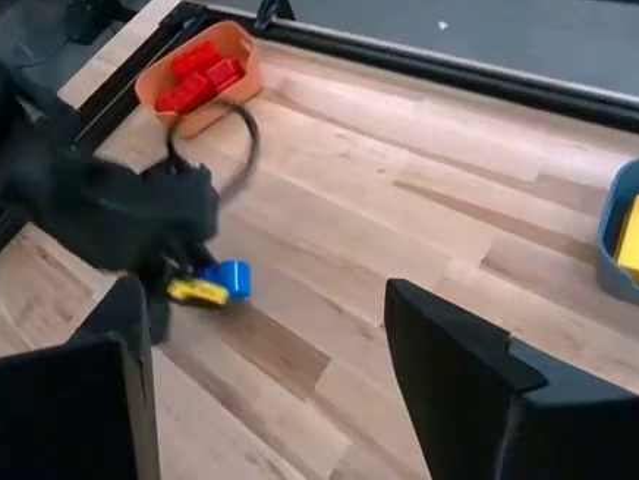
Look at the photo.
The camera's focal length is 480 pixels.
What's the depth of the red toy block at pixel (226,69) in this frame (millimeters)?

The camera is separated from the red toy block at pixel (226,69) by 591 mm.

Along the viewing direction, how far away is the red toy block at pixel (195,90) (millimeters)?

The red toy block at pixel (195,90) is at a depth of 589 mm.

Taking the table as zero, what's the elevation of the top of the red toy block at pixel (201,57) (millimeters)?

The top of the red toy block at pixel (201,57) is 56 mm above the table.

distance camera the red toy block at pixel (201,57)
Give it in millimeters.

From the lens, the red toy block at pixel (201,57) is about 614 mm away.

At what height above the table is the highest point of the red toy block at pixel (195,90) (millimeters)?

The top of the red toy block at pixel (195,90) is 51 mm above the table.

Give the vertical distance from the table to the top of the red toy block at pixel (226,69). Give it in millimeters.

Measured up from the table, the highest point of the red toy block at pixel (226,69) is at 54 mm.

